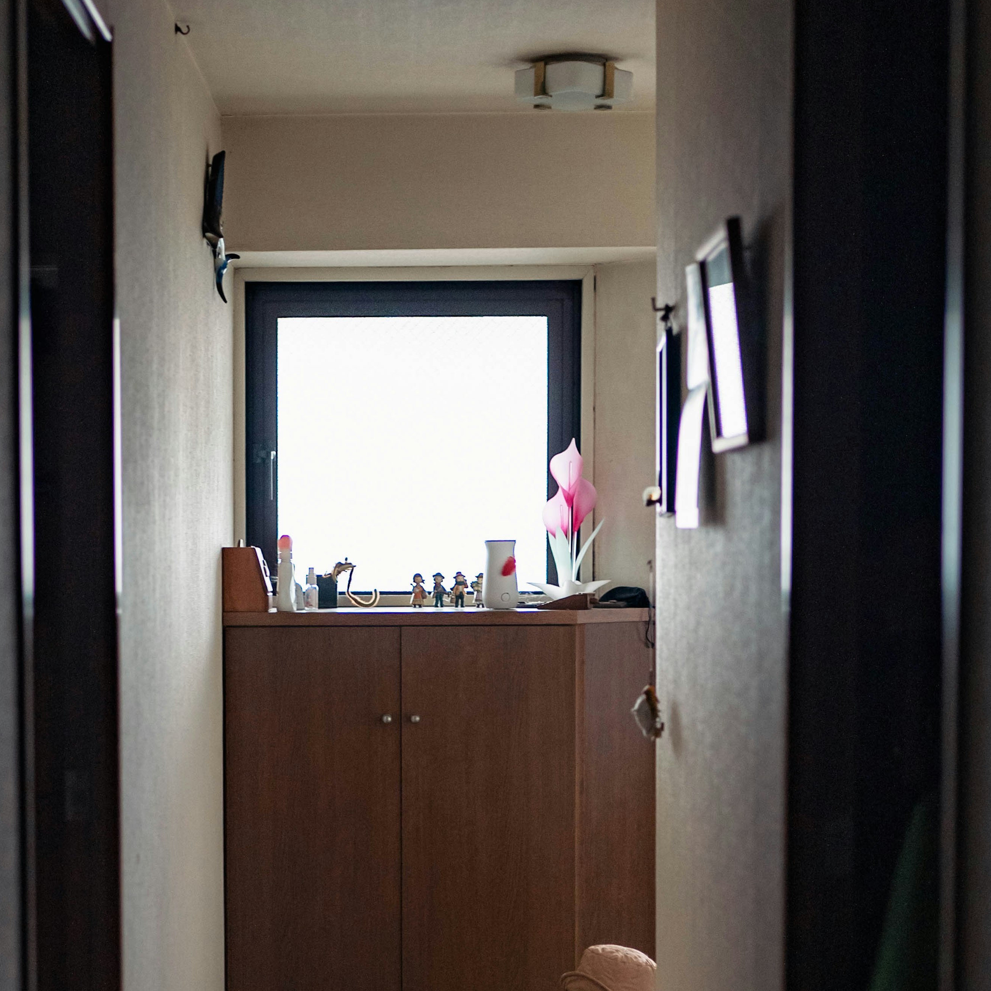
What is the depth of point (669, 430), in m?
3.61
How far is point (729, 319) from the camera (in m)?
2.77
